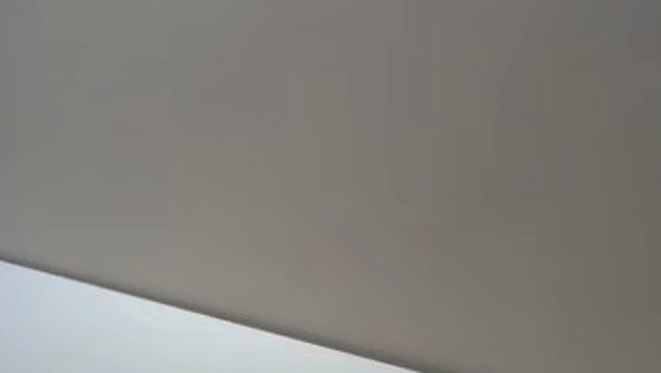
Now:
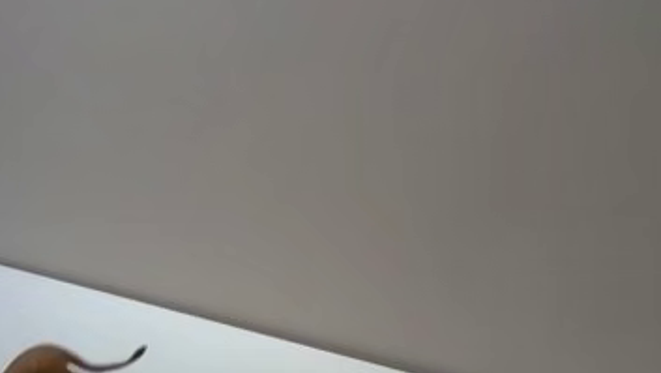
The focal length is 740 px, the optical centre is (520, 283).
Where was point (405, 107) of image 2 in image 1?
[409, 104]
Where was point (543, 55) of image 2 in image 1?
[549, 51]
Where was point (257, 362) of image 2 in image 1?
[260, 359]
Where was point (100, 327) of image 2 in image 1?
[103, 323]
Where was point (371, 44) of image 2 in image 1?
[375, 39]
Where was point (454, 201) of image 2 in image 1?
[458, 198]
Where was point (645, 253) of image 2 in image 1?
[650, 251]
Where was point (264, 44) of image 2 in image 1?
[268, 39]
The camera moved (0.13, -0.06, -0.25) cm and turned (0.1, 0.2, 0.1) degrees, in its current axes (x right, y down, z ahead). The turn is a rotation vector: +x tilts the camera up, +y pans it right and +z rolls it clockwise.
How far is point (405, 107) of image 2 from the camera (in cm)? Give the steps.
Same point in image 1: (409, 104)
Lens distortion: small
Corrected for the turn = (409, 104) rotated by (-0.1, -0.2, -0.1) degrees = (406, 105)
Parallax in y = 105 - 107 = -2 px, too small to triangulate
Depth ≈ 52.3 cm
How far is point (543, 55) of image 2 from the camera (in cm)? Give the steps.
Same point in image 1: (549, 51)
Lens distortion: small
Corrected for the turn = (549, 51) rotated by (-0.1, -0.2, -0.1) degrees = (546, 52)
Parallax in x = 546 - 543 = 3 px, too small to triangulate
Depth ≈ 47.1 cm
